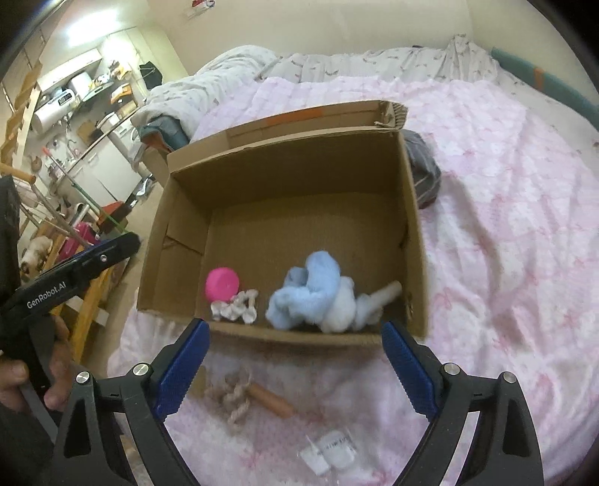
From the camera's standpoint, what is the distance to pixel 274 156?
23.2cm

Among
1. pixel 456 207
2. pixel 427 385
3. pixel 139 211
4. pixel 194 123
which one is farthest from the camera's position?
pixel 139 211

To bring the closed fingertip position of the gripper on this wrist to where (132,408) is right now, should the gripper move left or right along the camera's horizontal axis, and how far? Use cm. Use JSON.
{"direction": "left", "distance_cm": 5.2}

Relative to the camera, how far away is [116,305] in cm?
116.0

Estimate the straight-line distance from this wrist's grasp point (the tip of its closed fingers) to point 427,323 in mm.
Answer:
84

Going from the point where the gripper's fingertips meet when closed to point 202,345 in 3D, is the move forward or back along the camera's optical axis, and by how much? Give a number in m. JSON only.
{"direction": "back", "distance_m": 0.030}

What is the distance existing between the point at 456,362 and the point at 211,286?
0.915 ft

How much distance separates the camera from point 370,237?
25.9 cm

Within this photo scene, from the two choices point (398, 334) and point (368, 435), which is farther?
point (368, 435)

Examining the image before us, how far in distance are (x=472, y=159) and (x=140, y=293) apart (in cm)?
53.0

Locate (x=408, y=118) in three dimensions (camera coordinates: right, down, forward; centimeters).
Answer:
(25.3, -32.1, 40.9)

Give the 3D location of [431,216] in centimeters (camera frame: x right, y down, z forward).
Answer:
(18.4, -5.9, 27.4)

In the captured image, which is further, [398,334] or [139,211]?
[139,211]

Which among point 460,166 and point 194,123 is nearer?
point 460,166

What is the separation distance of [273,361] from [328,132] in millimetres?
238

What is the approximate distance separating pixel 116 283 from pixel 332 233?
165.7cm

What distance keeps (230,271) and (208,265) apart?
6.4 centimetres

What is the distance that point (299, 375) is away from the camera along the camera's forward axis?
206 millimetres

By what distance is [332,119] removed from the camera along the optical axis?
13.03 inches

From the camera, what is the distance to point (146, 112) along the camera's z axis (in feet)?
1.402

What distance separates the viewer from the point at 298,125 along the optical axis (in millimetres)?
350

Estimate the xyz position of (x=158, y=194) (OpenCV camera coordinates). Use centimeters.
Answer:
(-130.3, -61.1, 181.2)

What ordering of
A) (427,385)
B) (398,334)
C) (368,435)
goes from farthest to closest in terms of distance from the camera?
(368,435), (398,334), (427,385)

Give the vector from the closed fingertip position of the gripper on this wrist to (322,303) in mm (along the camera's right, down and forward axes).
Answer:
(20, 0, 59)

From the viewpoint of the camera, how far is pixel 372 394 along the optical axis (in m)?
0.174

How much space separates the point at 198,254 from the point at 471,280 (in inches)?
14.35

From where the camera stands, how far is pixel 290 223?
29.8cm
